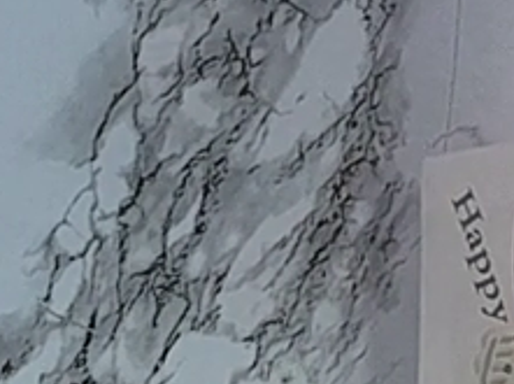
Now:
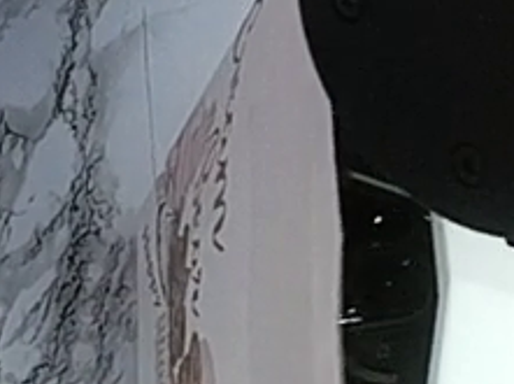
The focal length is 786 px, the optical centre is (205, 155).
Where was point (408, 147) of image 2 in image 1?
moved
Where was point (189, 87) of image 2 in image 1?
[504, 7]
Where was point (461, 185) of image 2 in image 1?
moved
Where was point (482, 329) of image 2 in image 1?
out of view
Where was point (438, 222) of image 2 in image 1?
out of view
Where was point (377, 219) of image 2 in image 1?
out of view
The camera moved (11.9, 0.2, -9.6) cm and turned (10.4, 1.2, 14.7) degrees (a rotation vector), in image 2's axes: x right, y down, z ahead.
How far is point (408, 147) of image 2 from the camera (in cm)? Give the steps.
Same point in image 1: it moved, so can't triangulate
Estimated depth: about 10.1 cm
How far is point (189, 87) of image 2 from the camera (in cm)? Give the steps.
Same point in image 1: (504, 7)
Lens distortion: too large to triangulate
Estimated depth: about 43.0 cm
